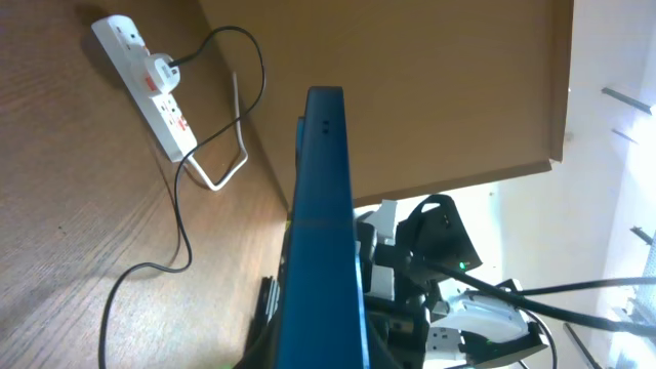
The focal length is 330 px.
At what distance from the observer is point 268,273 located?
75.9 cm

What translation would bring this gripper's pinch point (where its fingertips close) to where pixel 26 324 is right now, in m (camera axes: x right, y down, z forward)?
(-0.241, 0.078, 0.169)

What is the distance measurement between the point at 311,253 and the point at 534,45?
0.910 m

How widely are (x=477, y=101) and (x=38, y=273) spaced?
89.6cm

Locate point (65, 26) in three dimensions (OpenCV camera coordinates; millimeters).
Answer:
(-299, -181, 374)

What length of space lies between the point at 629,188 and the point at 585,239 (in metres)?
0.684

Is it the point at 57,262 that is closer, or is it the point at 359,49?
the point at 57,262

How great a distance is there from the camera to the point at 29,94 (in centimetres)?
31.4

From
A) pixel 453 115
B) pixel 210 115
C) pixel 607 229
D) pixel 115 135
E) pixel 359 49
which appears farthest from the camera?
pixel 607 229

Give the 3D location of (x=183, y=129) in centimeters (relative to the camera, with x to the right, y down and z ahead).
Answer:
(-22.6, -8.7, 51.7)

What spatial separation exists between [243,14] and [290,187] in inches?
18.72

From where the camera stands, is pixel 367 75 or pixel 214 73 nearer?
pixel 214 73

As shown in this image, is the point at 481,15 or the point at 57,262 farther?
the point at 481,15

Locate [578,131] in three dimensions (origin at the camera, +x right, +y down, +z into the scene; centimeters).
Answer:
(207.0, -44.5, 273.0)

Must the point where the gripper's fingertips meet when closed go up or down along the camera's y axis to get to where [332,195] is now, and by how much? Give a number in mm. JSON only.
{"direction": "up", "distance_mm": 31}

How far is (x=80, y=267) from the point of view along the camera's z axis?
32.0cm

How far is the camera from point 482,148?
0.925 meters

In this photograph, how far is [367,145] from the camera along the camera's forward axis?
36.67 inches

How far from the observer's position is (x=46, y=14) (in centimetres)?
35.5

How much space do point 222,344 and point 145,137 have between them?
0.335 metres

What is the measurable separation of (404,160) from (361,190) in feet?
0.519

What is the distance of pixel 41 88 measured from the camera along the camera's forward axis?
32.7cm

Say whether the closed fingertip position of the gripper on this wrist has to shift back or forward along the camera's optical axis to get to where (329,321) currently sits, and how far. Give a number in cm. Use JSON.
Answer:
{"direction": "back", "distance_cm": 2.5}

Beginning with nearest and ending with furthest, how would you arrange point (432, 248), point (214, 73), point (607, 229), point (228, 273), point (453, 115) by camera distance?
point (432, 248), point (228, 273), point (214, 73), point (453, 115), point (607, 229)

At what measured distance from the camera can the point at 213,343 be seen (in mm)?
498

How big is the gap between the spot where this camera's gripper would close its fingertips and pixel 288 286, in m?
0.024

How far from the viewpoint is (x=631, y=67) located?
2.437 metres
